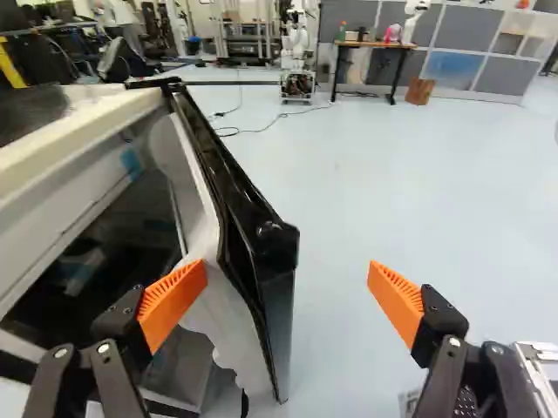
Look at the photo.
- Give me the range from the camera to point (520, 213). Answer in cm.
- 137.1 cm
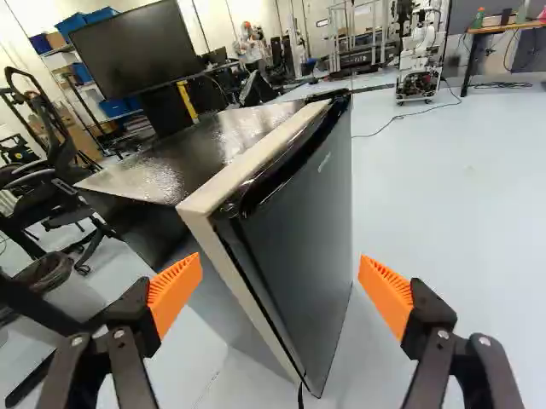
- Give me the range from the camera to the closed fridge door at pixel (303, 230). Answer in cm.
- 33.3 cm
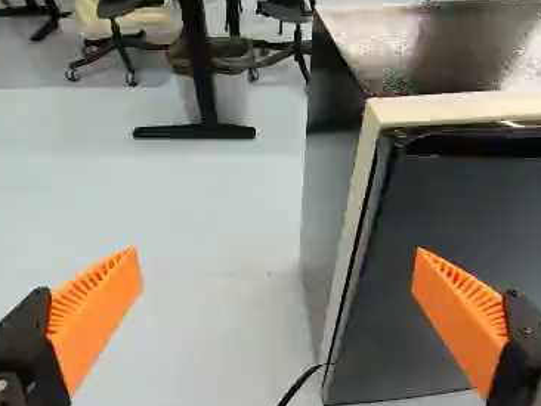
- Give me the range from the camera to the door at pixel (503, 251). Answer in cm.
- 46.4 cm
